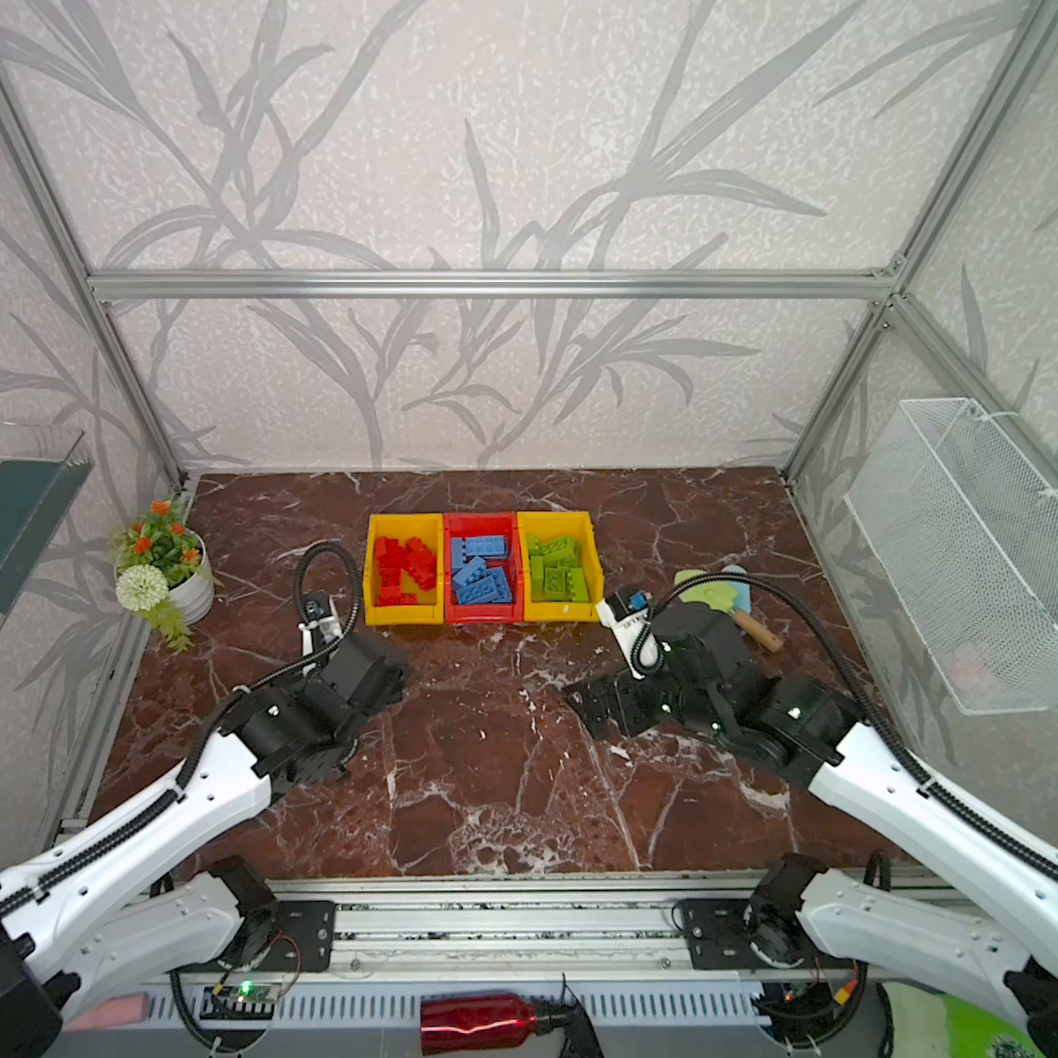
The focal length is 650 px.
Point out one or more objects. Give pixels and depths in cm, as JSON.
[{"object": "green lego long", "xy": [549, 581], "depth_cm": 104.4}, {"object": "white wire basket", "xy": [1027, 611], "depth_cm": 62.6}, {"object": "red middle bin", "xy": [459, 526], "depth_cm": 111.2}, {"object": "blue lego tilted", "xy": [478, 583], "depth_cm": 103.3}, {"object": "red lego", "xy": [393, 558], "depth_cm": 104.0}, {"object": "blue lego near bins", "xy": [474, 546], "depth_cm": 108.5}]
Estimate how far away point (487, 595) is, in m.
1.010
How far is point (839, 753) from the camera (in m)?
0.494
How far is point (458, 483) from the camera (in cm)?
122.2
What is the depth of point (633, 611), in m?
0.668
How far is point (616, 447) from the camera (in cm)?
123.6
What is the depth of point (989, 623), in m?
0.789
